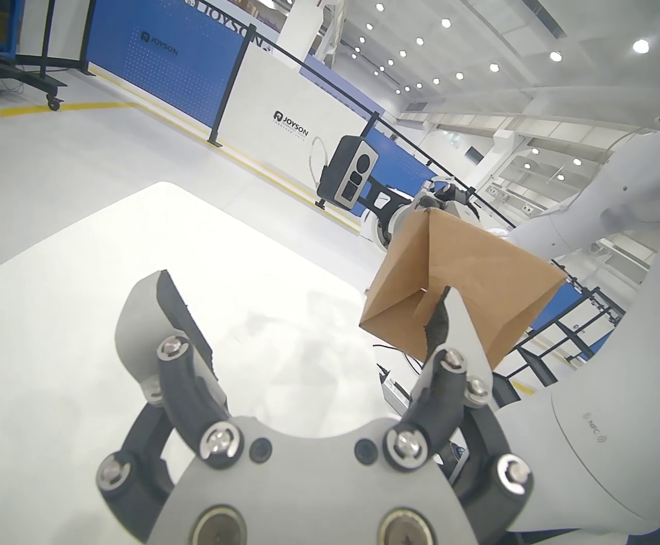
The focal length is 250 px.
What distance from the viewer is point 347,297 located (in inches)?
26.02

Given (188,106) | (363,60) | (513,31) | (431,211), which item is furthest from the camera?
(363,60)

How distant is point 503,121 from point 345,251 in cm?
448.7

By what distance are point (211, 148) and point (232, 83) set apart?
66.2cm

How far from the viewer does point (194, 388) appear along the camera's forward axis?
2.73 inches

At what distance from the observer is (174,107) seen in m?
2.53

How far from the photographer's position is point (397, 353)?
1675 mm

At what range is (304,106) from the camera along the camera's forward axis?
96.89 inches

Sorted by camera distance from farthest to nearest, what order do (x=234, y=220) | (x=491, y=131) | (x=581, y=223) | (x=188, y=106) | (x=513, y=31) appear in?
(x=491, y=131)
(x=513, y=31)
(x=188, y=106)
(x=234, y=220)
(x=581, y=223)

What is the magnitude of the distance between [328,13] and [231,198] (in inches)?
177.10

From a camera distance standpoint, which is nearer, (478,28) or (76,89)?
(76,89)

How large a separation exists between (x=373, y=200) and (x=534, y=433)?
1.393 ft

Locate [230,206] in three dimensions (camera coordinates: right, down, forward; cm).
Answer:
(-66.4, -54.7, 191.4)

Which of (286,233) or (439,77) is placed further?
(439,77)

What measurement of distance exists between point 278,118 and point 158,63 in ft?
4.25

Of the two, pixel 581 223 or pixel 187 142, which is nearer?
pixel 581 223

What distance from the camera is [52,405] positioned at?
0.677 feet

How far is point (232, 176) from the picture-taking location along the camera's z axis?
233.8 centimetres

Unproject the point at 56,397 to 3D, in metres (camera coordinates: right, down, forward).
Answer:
(-0.245, 0.113, 0.212)

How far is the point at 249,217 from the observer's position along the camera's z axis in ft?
6.38

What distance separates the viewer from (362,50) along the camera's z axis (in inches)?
197.98

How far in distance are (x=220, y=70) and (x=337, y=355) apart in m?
3.02

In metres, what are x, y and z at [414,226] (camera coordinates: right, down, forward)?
(0.059, -0.030, 0.145)
